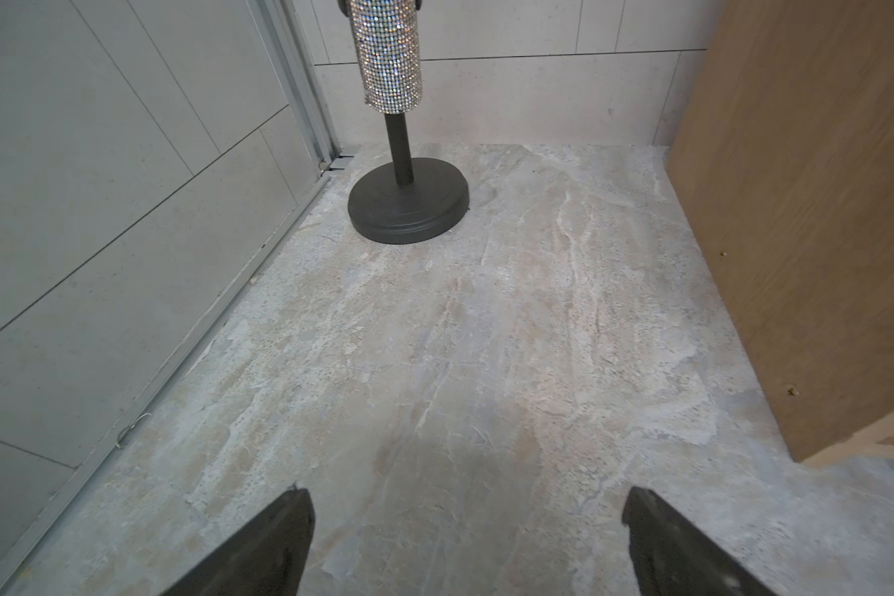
1. How far left or right should I steer the arm to line up with the black round stand seen at x=408, y=205 (cm)?
Left by 5.6 cm.
2. Along the gripper's pointing direction, would the black round stand seen at x=408, y=205 lie beyond a 16 cm advance? Yes or no?
Yes.
3. need the TCP aimed at the black round stand seen at x=408, y=205, camera frame up or down?
Up.
